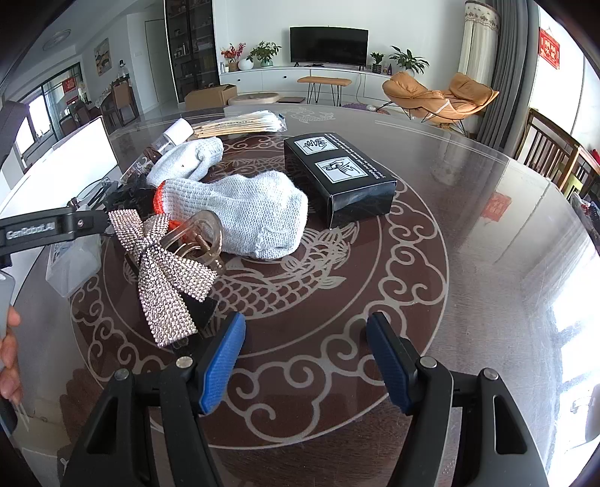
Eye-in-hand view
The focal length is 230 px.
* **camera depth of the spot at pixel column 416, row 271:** 0.150 meters.
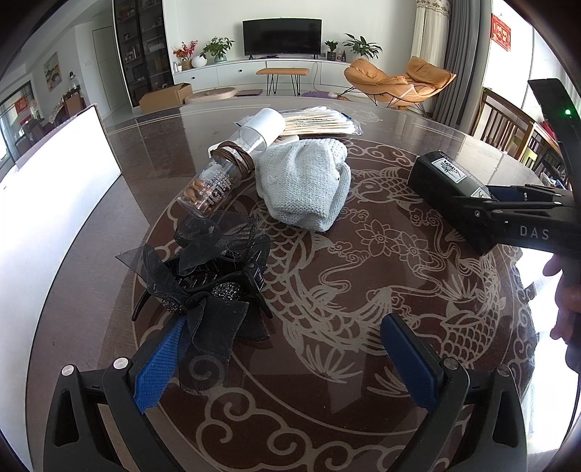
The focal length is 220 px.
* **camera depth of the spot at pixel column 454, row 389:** 0.048 meters.
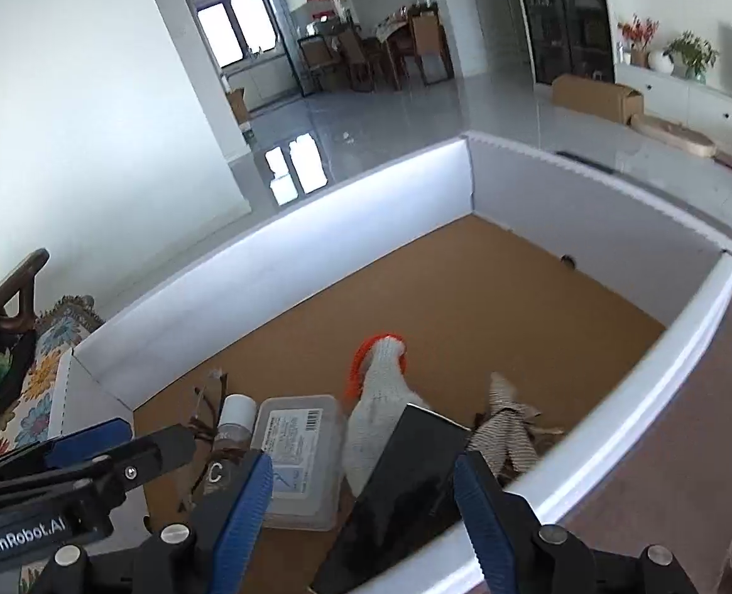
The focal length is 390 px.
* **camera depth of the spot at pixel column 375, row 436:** 0.221 meters.
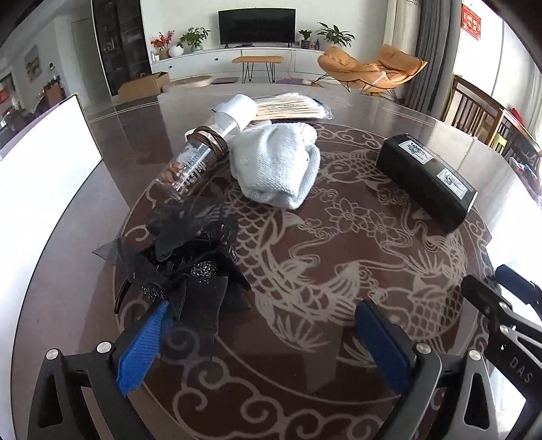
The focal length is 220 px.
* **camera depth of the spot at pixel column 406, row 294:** 0.112 meters.
